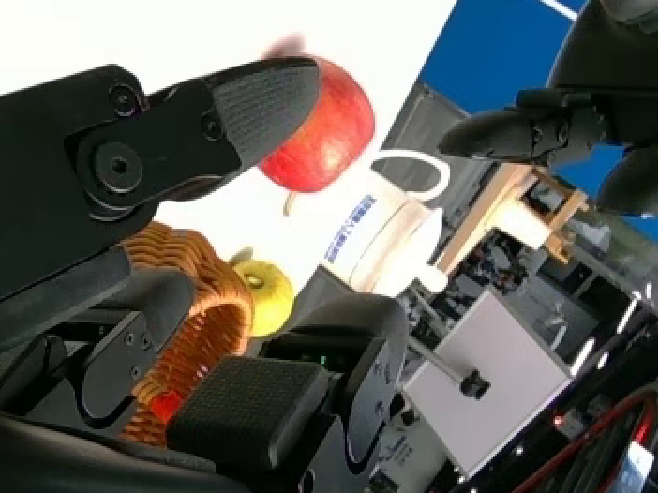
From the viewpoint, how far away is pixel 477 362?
5.466ft

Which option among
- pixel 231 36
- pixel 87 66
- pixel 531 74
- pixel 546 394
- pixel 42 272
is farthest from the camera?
pixel 546 394

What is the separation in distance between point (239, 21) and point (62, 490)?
0.352 metres

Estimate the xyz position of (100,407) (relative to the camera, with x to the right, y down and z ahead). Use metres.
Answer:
(-0.039, 0.028, 0.122)

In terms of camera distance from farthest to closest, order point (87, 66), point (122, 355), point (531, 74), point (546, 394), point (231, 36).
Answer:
1. point (546, 394)
2. point (531, 74)
3. point (231, 36)
4. point (87, 66)
5. point (122, 355)

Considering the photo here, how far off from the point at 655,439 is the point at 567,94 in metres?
4.903

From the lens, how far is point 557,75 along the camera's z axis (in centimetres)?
33.7

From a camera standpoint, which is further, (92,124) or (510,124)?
(510,124)

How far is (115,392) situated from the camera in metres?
0.126

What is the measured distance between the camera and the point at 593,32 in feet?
1.079

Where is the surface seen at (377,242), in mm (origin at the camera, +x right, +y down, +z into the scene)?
(33, -2, 527)

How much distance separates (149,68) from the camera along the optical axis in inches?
13.59

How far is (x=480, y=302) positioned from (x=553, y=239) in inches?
12.10

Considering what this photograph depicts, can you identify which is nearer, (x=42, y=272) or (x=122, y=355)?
(x=42, y=272)

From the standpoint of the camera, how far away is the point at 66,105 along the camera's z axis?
0.271 feet

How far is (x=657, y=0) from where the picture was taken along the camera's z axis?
0.252 m

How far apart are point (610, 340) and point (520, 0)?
16.524 ft

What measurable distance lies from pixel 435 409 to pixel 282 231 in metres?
1.187

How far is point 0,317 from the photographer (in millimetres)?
79

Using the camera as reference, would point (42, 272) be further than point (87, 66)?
No

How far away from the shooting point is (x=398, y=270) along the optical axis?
539 millimetres

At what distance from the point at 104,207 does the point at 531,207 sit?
1.389 m

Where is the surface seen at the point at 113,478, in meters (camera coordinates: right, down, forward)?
(-0.022, 0.023, 0.071)
